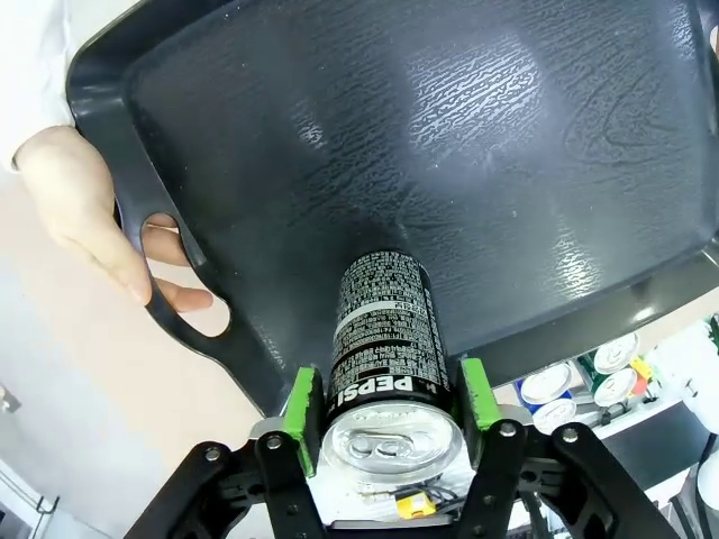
[INFO] grip width for the can at pixel (x=393, y=432): 4.2 centimetres.
[INFO] sensor-to-can at pixel (x=393, y=432) distance: 12.6 centimetres.
